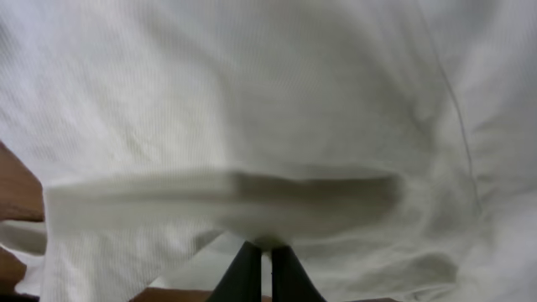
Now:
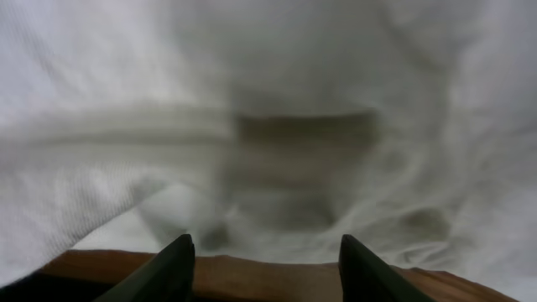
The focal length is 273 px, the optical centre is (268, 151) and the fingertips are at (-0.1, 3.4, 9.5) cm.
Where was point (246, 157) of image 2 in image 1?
[284, 212]
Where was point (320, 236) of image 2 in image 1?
[341, 278]
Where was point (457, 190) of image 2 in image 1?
[465, 237]
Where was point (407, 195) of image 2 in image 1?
[420, 242]
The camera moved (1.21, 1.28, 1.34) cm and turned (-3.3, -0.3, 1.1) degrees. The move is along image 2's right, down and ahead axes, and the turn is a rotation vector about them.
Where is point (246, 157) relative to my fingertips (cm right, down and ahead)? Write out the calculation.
In image 1: (284, 212)
Lens distortion: small
Corrected for the turn = (284, 212) rotated by (3.3, 0.3, -1.1) degrees = (286, 195)
Disparity in x = 286 − 246 = 40 px
Pixels from centre = 286 − 268 = 18 px
Depth = (focal length × move right − pixels from centre × move ahead) / disparity = (273 × 1.21 − 18 × 1.34) / 40 = (330.33 − 24.12) / 40 = 306.21 / 40 = 7.7 cm
Right of the camera = (x − centre x) × depth / focal length = (246 − 268) × 7.7 / 273 = -0.6 cm
Down from the camera = (y − centre y) × depth / focal length = (157 − 151) × 7.7 / 273 = 0.2 cm
From the fingertips = (right, down, depth) − fingertips = (-0.6, 0.2, 7.7) − (-0.1, 3.4, 9.5) = (-0.5, -3.2, -1.8) cm
Between the fingers? no
